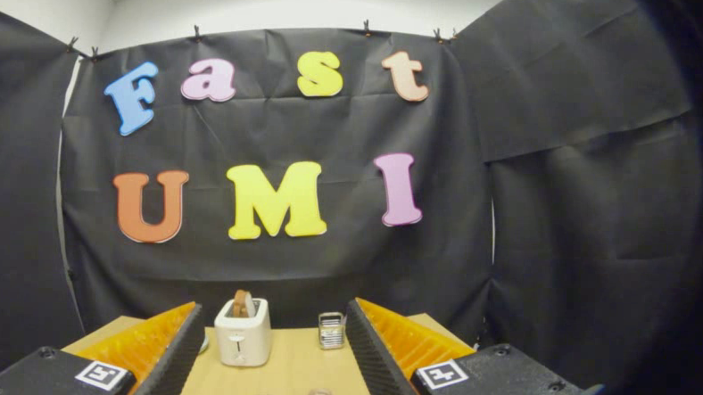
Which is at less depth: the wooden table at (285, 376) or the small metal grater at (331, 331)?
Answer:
wooden table
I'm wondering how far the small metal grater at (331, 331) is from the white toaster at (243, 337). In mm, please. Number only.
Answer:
257
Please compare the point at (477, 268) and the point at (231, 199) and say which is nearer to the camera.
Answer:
point at (231, 199)
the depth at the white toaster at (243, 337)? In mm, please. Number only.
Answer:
596
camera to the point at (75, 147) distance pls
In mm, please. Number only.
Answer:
789
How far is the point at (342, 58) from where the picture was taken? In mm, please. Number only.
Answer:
1147
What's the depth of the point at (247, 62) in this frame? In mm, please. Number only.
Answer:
1045
